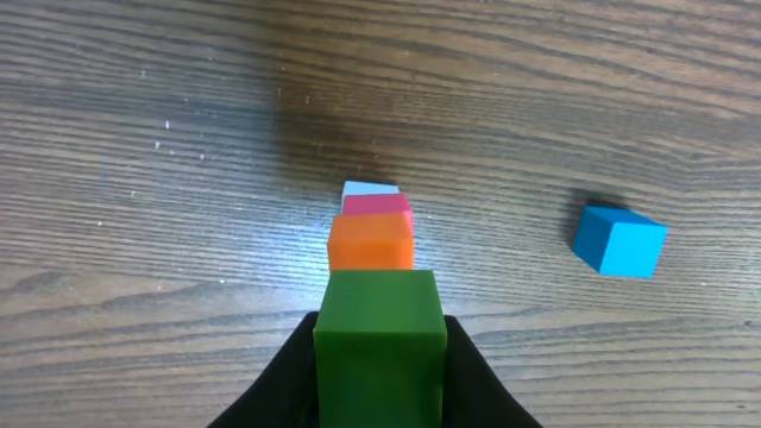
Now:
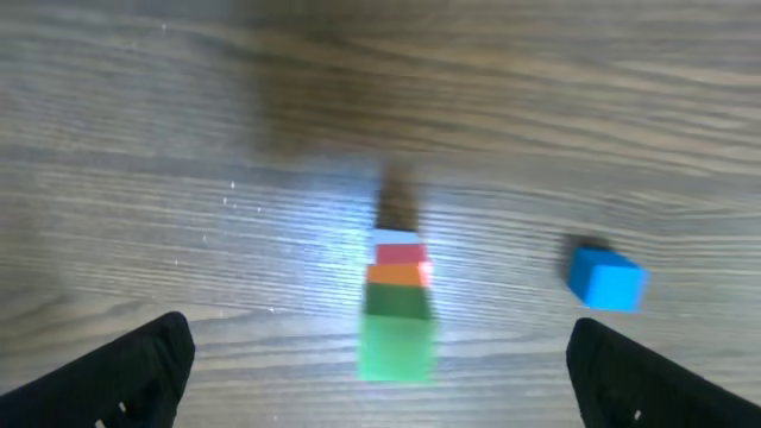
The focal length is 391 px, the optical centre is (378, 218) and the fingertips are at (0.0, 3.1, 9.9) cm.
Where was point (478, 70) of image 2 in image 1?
out of view
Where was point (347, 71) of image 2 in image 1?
out of view
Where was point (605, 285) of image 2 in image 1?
[624, 246]
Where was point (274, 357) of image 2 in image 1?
[226, 338]
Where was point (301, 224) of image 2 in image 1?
[255, 174]
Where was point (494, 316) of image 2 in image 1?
[489, 287]
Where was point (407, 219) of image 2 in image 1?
[384, 169]
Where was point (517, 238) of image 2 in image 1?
[516, 193]
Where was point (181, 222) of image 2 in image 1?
[101, 172]
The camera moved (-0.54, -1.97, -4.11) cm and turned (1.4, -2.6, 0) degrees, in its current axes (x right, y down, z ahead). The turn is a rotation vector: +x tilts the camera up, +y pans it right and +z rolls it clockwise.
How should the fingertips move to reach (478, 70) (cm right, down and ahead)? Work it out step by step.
Same point in image 1: out of view, so can't triangulate
Estimated depth ≈ 21.1 cm
Right of the camera = (x - centre x) · depth / focal length = (478 - 378) · 21.1 / 391 = 5.4 cm
Down from the camera = (y - centre y) · depth / focal length = (70 - 218) · 21.1 / 391 = -8.0 cm
From the fingertips = (right, down, depth) - fingertips = (5.4, -8.0, 21.1) - (0.0, 3.1, 9.9) = (5.4, -11.1, 11.2) cm
Between the fingers? no
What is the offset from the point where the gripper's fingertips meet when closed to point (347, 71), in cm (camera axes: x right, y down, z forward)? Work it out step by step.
Same point in image 1: out of view, so can't triangulate
Estimated depth ≈ 21.1 cm
Right of the camera = (x - centre x) · depth / focal length = (347 - 378) · 21.1 / 391 = -1.7 cm
Down from the camera = (y - centre y) · depth / focal length = (71 - 218) · 21.1 / 391 = -7.9 cm
From the fingertips = (right, down, depth) - fingertips = (-1.7, -7.9, 21.1) - (0.0, 3.1, 9.9) = (-1.7, -11.0, 11.2) cm
Between the fingers? no
